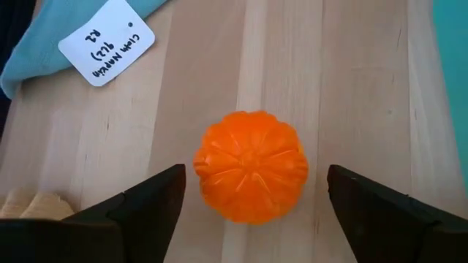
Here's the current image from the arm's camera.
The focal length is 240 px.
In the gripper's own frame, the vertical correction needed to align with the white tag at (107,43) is 6 cm up.
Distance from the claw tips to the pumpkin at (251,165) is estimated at 2 cm.
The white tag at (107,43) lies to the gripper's left.
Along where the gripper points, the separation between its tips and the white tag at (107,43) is 6 cm.
